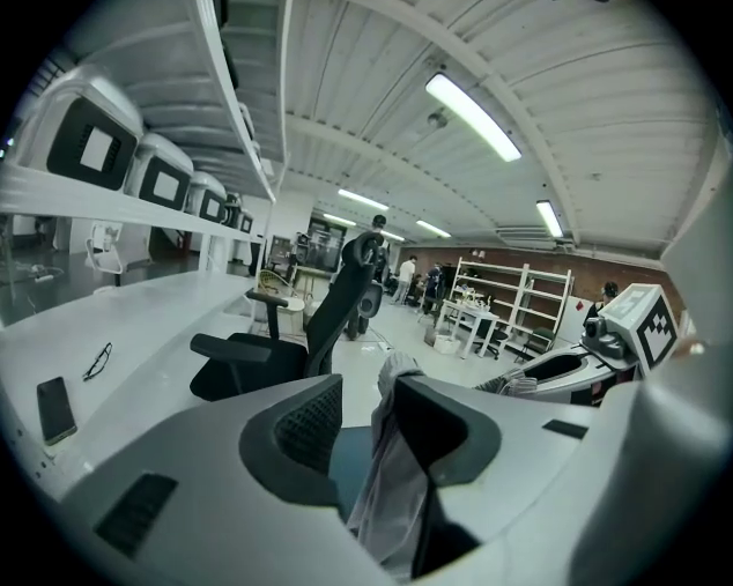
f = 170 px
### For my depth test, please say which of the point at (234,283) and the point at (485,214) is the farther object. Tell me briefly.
The point at (485,214) is farther.

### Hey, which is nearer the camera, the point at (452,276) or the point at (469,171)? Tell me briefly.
The point at (469,171) is closer.

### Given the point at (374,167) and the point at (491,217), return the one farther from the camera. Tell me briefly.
Probably the point at (491,217).

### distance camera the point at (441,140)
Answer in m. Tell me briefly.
It's roughly 1.74 m from the lens.

